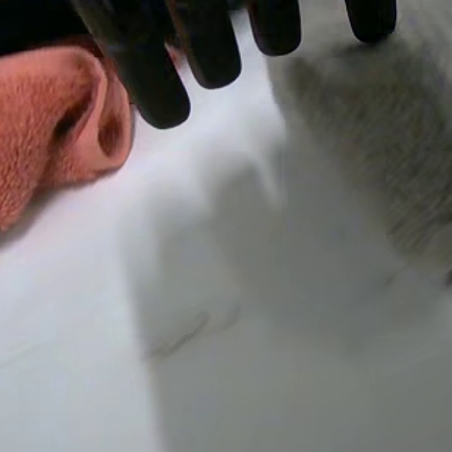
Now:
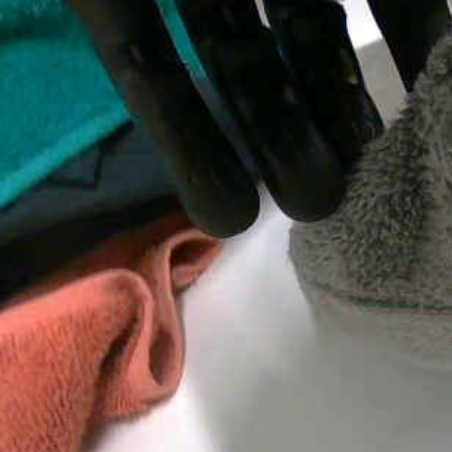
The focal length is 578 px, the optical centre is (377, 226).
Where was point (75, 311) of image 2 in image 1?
[33, 75]
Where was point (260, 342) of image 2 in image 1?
[199, 135]
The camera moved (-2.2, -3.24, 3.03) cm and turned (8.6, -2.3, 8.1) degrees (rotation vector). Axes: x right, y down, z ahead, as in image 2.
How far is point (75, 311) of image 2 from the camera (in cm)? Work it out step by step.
Match in image 1: (33, 75)
Lens distortion: small
With the camera's turn undone = (33, 75) rotated by (-8.6, 2.3, -8.1) degrees = (59, 213)
Parallax in y = 213 − 311 = -98 px
Pixels from centre = 213 − 226 = -13 px
Depth = (focal length × move down − pixels from centre × move ahead) ÷ parallax = (578 × (-3.24) − (-13) × 3.03) ÷ (-98) = (-1872.72 − (-39.39)) ÷ (-98) = -1833.33 ÷ (-98) = 18.7 cm
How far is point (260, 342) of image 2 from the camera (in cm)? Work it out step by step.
Match in image 1: (199, 135)
Lens distortion: small
With the camera's turn undone = (199, 135) rotated by (-8.6, 2.3, -8.1) degrees = (221, 246)
Parallax in y = 246 − 342 = -96 px
Pixels from centre = 246 − 226 = 20 px
Depth = (focal length × move down − pixels from centre × move ahead) ÷ parallax = (578 × (-3.24) − 20 × 3.03) ÷ (-96) = (-1872.72 − 60.6) ÷ (-96) = -1933.32 ÷ (-96) = 20.1 cm
